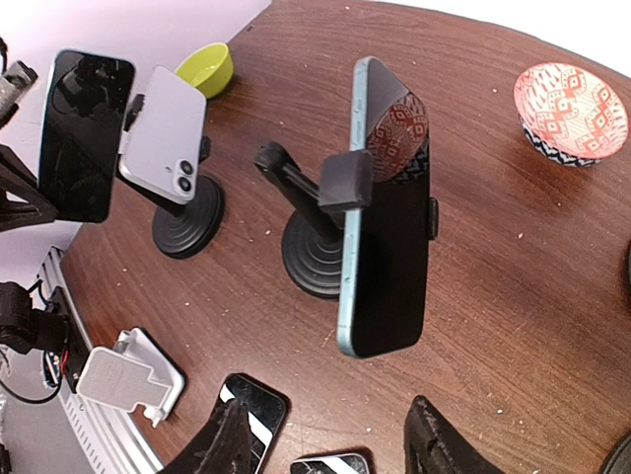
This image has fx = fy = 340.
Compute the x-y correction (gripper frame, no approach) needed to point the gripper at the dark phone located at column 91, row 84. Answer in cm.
Left: 18 cm and up: 11 cm.

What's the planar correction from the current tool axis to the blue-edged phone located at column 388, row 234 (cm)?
Right: 3 cm and up: 3 cm.

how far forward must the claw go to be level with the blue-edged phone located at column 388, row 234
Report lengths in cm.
Approx. 8 cm.

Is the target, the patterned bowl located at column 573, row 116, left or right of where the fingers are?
Right.

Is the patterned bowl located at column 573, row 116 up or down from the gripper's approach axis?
Up.

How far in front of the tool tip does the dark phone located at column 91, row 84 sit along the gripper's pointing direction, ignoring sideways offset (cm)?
Approx. 16 cm.

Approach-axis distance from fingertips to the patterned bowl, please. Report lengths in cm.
Approx. 23 cm.

